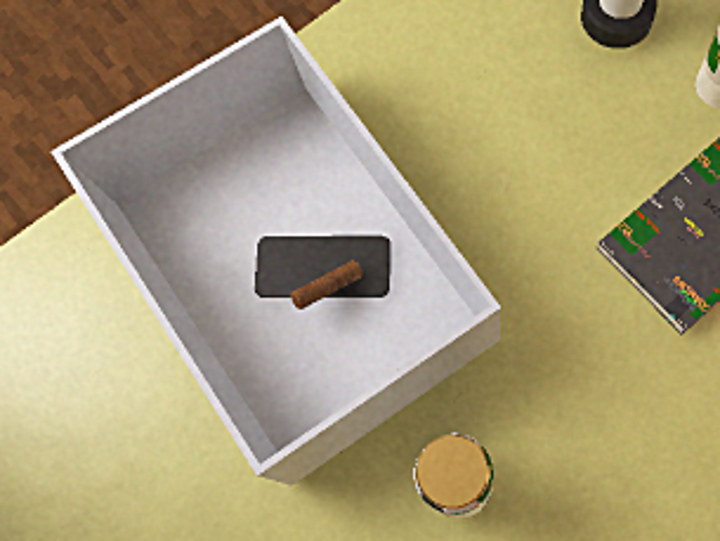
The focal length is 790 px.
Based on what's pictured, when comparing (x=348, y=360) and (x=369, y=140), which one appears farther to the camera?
(x=348, y=360)

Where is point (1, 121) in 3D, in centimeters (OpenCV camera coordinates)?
(-79.0, -32.7, 197.7)

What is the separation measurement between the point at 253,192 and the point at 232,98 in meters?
0.101

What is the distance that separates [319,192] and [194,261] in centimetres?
15.4

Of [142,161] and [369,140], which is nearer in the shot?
[369,140]

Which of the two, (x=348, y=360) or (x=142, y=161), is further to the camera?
(x=142, y=161)

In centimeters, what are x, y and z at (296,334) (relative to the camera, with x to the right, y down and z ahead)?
(-6.6, 6.8, 85.7)

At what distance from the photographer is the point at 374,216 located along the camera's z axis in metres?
0.888

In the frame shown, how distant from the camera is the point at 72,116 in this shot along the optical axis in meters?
1.954

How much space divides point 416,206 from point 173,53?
1377 mm

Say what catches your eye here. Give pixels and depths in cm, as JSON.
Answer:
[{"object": "phone", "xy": [319, 258], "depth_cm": 87.2}, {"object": "book", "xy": [702, 232], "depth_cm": 80.6}, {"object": "jar", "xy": [454, 476], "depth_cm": 64.0}]

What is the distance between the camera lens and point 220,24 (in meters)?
1.982

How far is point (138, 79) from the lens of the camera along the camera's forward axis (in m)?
1.963

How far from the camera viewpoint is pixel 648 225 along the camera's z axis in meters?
0.819

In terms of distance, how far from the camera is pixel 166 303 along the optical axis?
0.808 m

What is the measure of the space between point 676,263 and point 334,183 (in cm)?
38.7

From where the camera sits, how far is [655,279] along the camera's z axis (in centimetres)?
79.7

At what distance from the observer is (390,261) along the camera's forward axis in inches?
34.15
